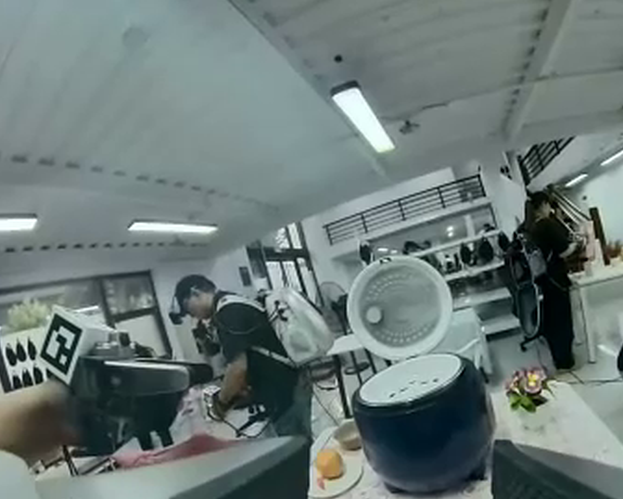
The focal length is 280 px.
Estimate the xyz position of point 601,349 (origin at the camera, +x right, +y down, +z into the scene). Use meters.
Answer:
(2.600, 0.823, 1.540)

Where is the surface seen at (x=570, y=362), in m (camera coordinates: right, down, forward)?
(2.144, 0.899, 1.559)

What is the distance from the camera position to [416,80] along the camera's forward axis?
7.840 ft

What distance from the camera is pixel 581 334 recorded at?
177.1cm

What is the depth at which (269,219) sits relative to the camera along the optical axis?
5.108m

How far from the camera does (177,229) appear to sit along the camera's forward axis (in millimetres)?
3584

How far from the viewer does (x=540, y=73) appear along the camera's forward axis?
75.19 inches

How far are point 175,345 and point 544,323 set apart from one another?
17.346 ft

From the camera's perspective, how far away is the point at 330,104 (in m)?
2.289

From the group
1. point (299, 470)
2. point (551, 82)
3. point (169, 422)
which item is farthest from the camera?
point (551, 82)

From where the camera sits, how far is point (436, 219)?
12.181 feet

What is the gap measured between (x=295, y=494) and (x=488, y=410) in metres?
0.518

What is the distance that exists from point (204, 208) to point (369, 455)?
4065 millimetres

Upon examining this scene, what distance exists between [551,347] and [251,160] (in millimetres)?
3637

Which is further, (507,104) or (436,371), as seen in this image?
(507,104)

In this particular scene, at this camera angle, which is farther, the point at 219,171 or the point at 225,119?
the point at 219,171

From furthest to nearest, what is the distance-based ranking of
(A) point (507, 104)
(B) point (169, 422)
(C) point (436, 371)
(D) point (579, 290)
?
(A) point (507, 104), (D) point (579, 290), (C) point (436, 371), (B) point (169, 422)

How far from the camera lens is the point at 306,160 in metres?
3.597

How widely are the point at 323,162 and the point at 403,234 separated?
1.497m

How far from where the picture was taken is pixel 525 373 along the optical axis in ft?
1.460

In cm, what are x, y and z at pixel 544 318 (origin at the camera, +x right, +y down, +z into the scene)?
(200.8, 54.0, 183.7)

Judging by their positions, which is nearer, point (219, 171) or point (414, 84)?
point (414, 84)

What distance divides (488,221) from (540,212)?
170.8 cm
